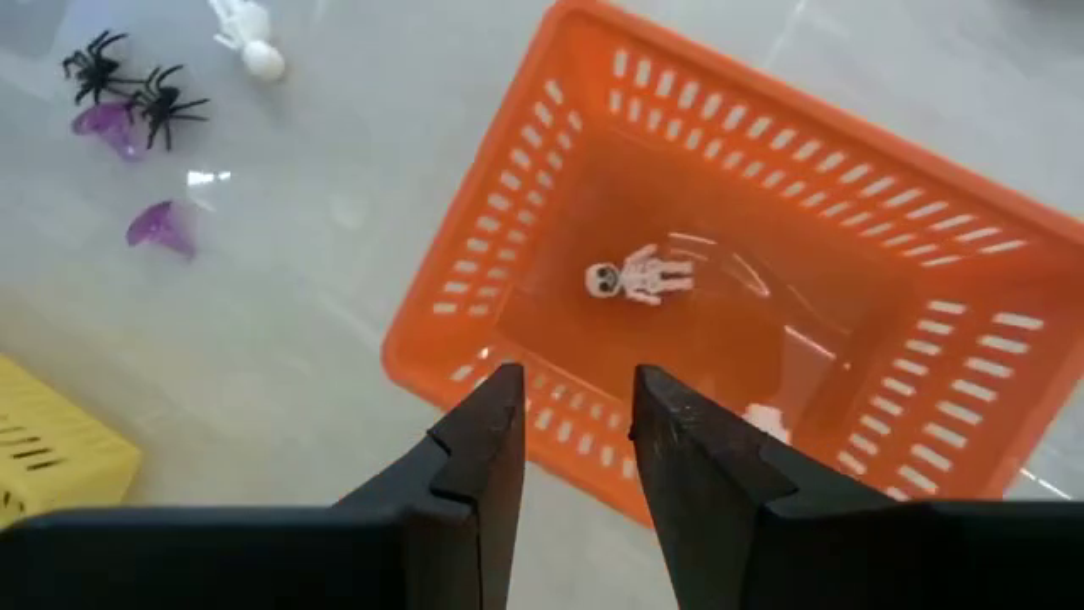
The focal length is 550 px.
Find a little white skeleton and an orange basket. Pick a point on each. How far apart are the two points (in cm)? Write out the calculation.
Little white skeleton: pixel (652, 277), depth ≈ 18.2 cm
Orange basket: pixel (878, 316), depth ≈ 18.2 cm
Gap in the image plane ≈ 7.6 cm
Depth gap = 18.2 − 18.2 = 0.0 cm
Total distance = √(gap in the image plane² + depth gap²) = √(7.6² + 0.0²) = 7.6 cm
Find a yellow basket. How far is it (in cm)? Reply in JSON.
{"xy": [70, 463], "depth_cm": 19.4}
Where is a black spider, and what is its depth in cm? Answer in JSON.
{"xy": [156, 99], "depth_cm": 21.7}
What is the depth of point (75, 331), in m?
0.23
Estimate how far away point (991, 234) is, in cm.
14.0
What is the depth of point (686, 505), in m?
0.08
